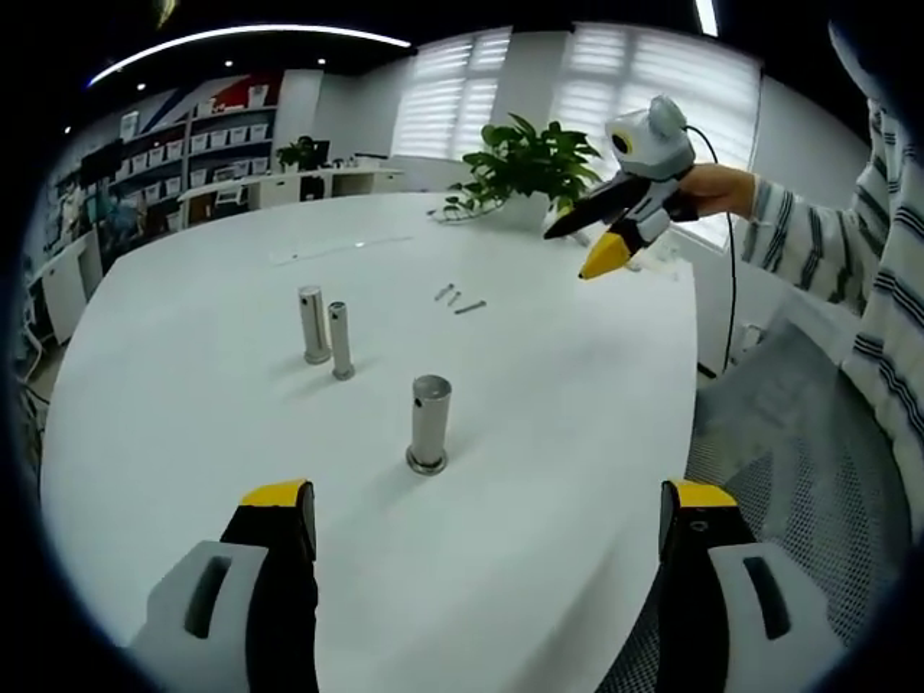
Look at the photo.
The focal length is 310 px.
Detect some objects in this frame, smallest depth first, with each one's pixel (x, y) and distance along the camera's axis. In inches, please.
1. green potted plant: [523, 172]; 28.9 in
2. white desk: [368, 179]; 103.3 in

